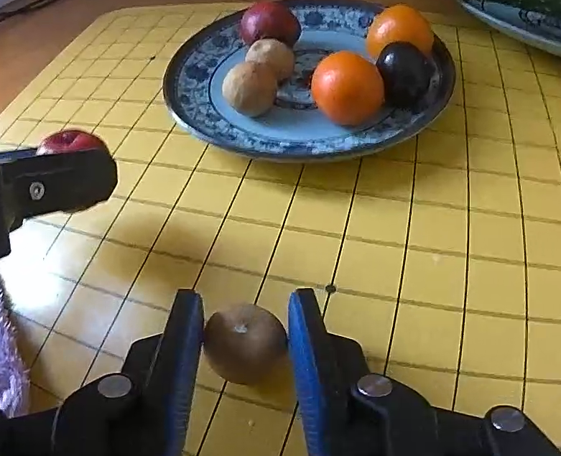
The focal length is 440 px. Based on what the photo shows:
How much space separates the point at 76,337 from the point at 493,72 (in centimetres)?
24.1

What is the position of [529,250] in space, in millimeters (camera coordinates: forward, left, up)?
(149, -94, -10)

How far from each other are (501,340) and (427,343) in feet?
0.087

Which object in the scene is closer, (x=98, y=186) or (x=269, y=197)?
(x=98, y=186)

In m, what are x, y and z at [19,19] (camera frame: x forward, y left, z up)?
(0.376, 0.280, 0.220)

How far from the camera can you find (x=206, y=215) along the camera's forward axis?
175 mm

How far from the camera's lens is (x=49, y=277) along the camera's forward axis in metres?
0.162

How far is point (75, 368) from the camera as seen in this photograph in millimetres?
138

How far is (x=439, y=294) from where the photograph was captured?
5.68 inches

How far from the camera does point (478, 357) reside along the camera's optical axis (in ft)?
0.421

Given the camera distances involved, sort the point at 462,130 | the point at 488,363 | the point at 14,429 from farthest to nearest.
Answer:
the point at 462,130 → the point at 488,363 → the point at 14,429

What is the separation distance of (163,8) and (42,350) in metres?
0.275

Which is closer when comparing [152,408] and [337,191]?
[152,408]

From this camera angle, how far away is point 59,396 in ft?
0.432

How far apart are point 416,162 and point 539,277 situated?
0.072m

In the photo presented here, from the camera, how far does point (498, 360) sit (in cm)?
12.7

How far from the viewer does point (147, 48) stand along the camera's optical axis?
0.883 ft

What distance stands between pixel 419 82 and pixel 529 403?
13.6 cm

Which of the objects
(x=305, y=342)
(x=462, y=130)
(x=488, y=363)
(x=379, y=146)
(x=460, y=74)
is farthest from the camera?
(x=460, y=74)

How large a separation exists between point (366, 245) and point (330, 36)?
14.5 centimetres

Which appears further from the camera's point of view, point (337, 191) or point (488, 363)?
point (337, 191)

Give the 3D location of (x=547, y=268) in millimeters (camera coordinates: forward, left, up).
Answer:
(143, -100, -17)

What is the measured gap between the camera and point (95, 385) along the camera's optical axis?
7.6 cm
